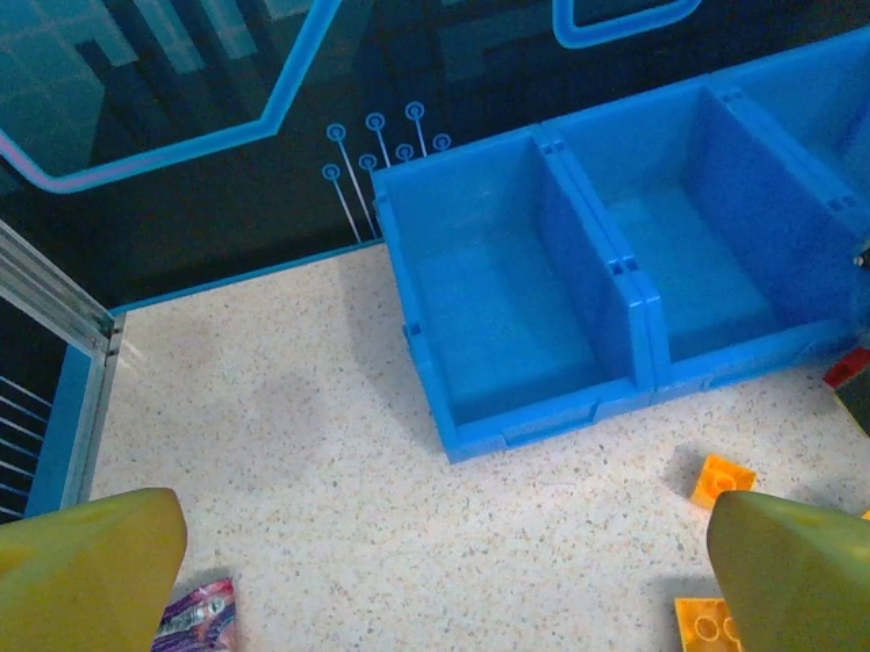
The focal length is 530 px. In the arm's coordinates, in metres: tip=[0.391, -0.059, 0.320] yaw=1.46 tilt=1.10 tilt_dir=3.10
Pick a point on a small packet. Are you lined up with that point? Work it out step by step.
Small packet: pixel (197, 613)
Where the gripper would land if lowered straight down: below the picture
Offset right in the picture ≈ -0.215 m
Offset up in the picture ≈ 0.022 m
Picture right, in the arm's axes = (cos(yaw), sin(yaw)) = (cos(1.46), sin(1.46)) = (0.111, 0.994)
Picture up, in the arm's axes = (-sin(yaw), cos(yaw)) = (-0.994, 0.111)
Move = offset right · picture right + offset up · picture up = -0.215 · (0.111, 0.994) + 0.022 · (-0.994, 0.111) = (-0.046, -0.211) m
Target = tip + move = (0.391, -0.059) + (-0.046, -0.211) = (0.345, -0.270) m
Length of the move = √((-0.046)² + (-0.211)²) = 0.216 m
Lined up (within 0.02 m)? 0.216 ≥ 0.02, so no
